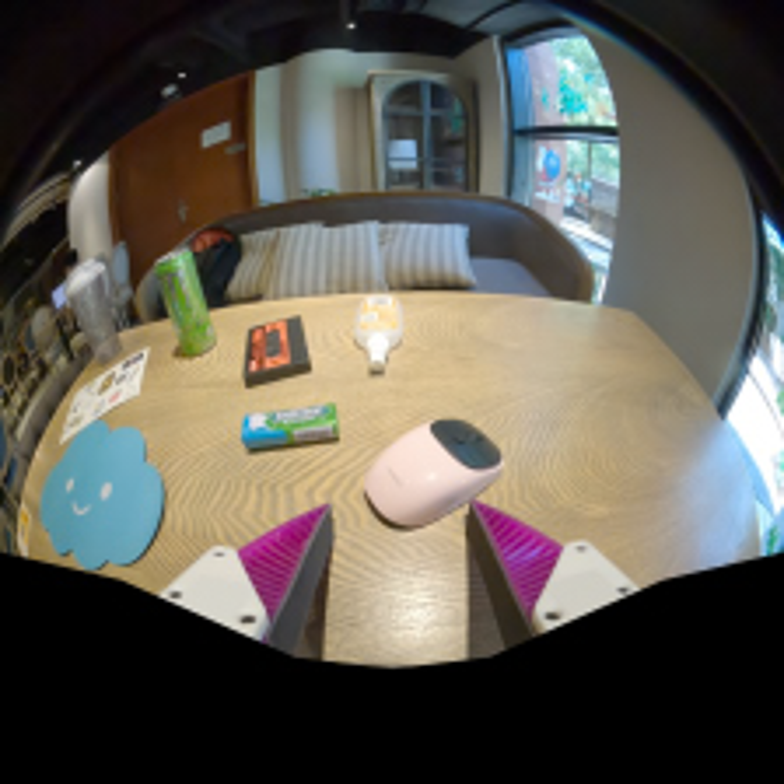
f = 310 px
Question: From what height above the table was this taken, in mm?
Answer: about 198 mm

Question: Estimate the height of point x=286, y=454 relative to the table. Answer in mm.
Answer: about 0 mm

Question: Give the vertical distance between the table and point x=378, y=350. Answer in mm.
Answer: about 18 mm

